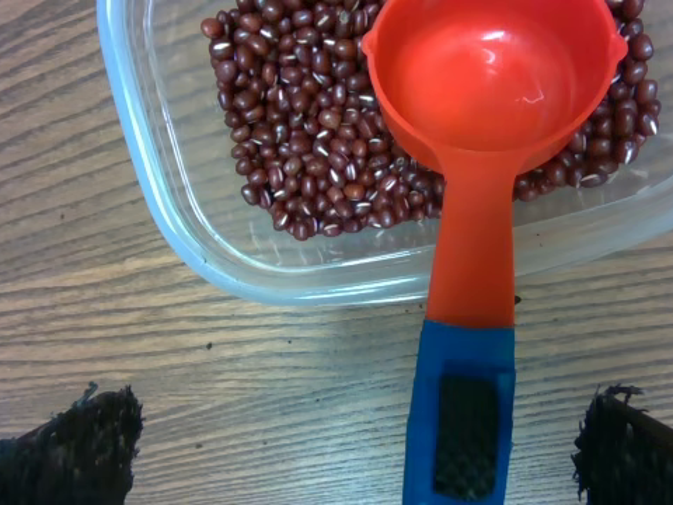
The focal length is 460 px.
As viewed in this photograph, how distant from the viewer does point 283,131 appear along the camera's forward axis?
0.16 m

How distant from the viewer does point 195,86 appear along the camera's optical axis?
193mm

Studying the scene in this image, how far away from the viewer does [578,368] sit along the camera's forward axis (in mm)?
179

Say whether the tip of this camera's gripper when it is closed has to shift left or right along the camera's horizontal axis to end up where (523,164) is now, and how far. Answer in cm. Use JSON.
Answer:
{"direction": "right", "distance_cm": 4.0}

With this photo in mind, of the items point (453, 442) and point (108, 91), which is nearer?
point (453, 442)

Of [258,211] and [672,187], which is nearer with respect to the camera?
[672,187]

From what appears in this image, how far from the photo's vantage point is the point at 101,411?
8.5cm

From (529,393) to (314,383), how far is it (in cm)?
9.2

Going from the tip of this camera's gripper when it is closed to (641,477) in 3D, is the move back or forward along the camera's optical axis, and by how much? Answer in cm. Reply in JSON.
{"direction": "back", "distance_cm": 2.1}

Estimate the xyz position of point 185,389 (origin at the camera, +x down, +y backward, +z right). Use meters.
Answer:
(0.064, -0.217, -0.070)

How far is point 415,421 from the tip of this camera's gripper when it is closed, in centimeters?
1.4

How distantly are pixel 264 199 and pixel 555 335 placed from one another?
4.97 inches

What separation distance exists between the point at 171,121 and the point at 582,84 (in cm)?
15.8

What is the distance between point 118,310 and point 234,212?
76 millimetres

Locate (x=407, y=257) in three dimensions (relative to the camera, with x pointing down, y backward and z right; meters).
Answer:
(0.002, -0.186, 0.029)

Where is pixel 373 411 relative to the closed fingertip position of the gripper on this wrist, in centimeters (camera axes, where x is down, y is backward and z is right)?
(3.6, -10.5, 1.1)

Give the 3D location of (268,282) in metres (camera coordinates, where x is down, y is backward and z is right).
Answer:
(0.008, -0.122, -0.018)

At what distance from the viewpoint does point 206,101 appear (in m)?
0.19

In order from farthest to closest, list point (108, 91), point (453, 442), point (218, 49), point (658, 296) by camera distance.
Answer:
point (108, 91) > point (658, 296) > point (218, 49) > point (453, 442)

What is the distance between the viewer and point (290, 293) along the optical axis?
12.1 centimetres

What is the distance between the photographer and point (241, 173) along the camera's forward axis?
157 millimetres

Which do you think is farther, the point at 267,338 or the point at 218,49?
the point at 267,338

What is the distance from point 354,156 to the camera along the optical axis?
0.16 meters

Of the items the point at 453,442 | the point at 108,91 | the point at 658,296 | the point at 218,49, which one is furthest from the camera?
the point at 108,91

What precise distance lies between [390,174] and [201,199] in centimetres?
8.7

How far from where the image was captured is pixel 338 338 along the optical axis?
0.650 ft

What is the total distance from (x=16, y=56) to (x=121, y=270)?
0.340ft
